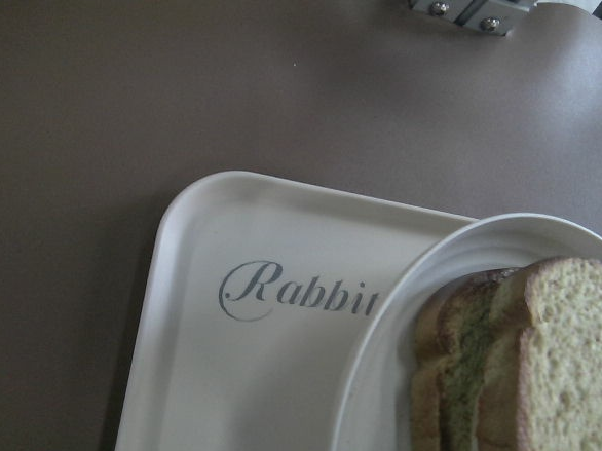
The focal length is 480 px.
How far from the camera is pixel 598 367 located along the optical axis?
159 millimetres

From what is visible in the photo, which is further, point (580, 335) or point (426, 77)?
point (426, 77)

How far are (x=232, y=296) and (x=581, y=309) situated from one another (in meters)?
0.13

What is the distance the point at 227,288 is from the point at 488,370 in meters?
0.11

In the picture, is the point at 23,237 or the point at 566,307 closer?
the point at 566,307

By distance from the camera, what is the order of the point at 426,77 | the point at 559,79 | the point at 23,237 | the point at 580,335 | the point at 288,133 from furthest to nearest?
1. the point at 559,79
2. the point at 426,77
3. the point at 288,133
4. the point at 23,237
5. the point at 580,335

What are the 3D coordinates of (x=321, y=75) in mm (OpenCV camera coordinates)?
(10, -76, 244)

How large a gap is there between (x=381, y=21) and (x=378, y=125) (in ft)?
0.20

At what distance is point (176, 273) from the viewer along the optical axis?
0.20 metres

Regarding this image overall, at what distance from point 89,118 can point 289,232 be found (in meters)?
0.10

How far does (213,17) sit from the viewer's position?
0.768ft

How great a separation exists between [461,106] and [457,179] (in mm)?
43

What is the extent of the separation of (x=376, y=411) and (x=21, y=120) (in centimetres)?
18.5

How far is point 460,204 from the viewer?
25.0 cm

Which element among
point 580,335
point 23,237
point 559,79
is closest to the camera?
point 580,335

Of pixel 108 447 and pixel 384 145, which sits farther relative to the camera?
pixel 384 145

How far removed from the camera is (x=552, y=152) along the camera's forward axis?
27.7cm

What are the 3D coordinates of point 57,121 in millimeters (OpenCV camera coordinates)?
(-104, -44, 202)

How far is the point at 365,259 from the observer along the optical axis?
227 mm

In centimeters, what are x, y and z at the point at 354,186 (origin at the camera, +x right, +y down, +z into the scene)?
(2.6, -1.9, 23.5)

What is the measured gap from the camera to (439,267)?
0.19 metres

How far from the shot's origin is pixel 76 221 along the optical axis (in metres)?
0.20

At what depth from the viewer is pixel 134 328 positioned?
19.2cm
